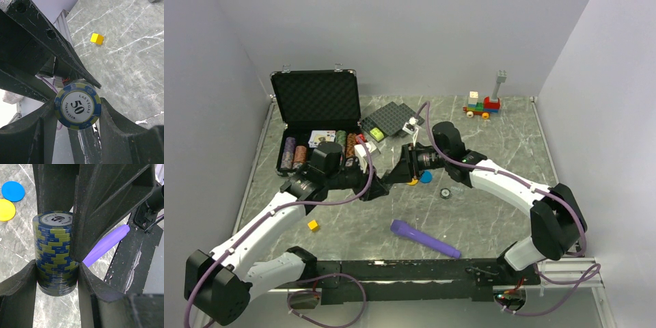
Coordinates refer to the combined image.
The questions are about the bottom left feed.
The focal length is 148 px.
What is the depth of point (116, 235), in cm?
37.3
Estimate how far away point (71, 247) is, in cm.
10.6
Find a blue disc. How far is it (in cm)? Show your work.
Location: (13, 191)
Opposite edges: (2, 185), (23, 196)
Apparent size = sqrt((23 - 2)**2 + (196 - 185)**2) = 24 px
Actual size ~ 5.1 cm
Depth = focal length * actual size / apparent size = 148 * 5.1 / 24 = 31.4 cm
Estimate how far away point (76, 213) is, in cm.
9.3
